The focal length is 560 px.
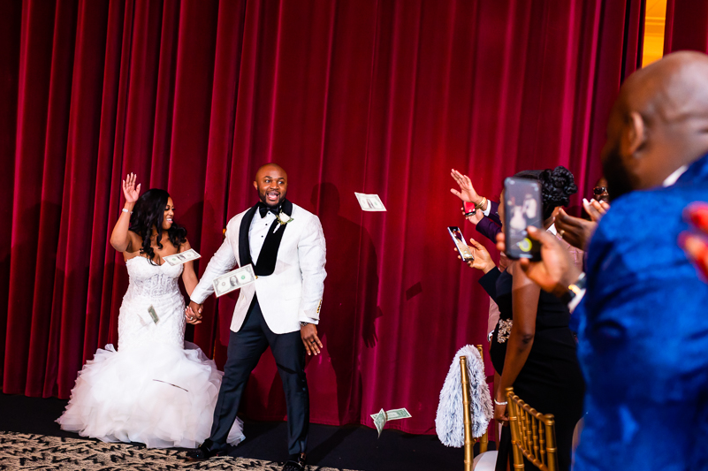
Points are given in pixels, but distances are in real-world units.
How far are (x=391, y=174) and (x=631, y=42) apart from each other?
5.79 feet

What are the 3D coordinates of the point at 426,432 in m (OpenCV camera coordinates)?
(0.49, 1.34, 3.87)

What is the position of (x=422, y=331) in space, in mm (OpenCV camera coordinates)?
(476, 665, 3908)

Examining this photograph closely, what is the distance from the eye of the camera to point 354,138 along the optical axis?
396 centimetres

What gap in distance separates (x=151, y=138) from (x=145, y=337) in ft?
5.07

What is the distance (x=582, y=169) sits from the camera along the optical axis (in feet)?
12.2

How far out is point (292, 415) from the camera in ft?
10.4

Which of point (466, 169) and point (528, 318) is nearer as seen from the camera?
point (528, 318)

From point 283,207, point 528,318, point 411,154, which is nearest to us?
point 528,318

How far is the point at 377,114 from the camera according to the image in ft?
13.0

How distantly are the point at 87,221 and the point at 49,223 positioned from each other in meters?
0.30

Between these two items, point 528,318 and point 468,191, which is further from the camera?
point 468,191

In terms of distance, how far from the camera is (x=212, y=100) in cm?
408

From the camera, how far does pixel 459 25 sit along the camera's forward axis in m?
3.87

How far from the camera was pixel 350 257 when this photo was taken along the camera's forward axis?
398 centimetres

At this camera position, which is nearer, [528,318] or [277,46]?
[528,318]

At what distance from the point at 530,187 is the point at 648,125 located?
23 cm

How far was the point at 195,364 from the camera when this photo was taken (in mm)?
3558

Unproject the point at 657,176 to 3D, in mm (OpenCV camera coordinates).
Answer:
(444, -87, 830)

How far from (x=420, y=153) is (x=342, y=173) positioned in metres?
0.56

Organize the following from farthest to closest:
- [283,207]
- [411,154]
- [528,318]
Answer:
1. [411,154]
2. [283,207]
3. [528,318]

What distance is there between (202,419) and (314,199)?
1.62m

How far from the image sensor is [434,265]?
12.8 ft
